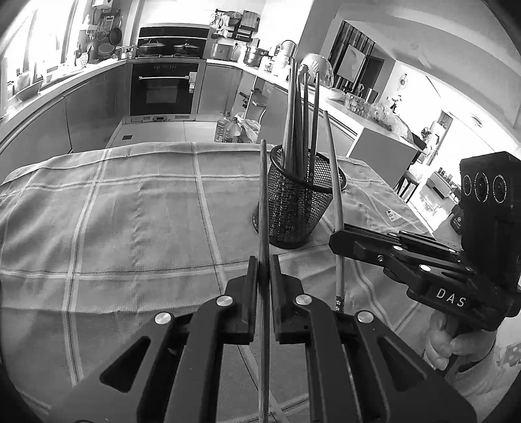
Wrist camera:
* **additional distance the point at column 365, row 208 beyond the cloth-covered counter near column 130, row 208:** 6 inches.
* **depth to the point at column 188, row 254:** 8 inches.
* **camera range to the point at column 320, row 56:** 50 inches.
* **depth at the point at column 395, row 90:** 128 inches.
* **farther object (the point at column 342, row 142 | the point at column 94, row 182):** The point at column 342, row 142.
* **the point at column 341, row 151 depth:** 29 inches.
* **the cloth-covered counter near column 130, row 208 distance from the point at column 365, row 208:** 15 inches.
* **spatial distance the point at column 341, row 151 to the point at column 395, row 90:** 178 inches.
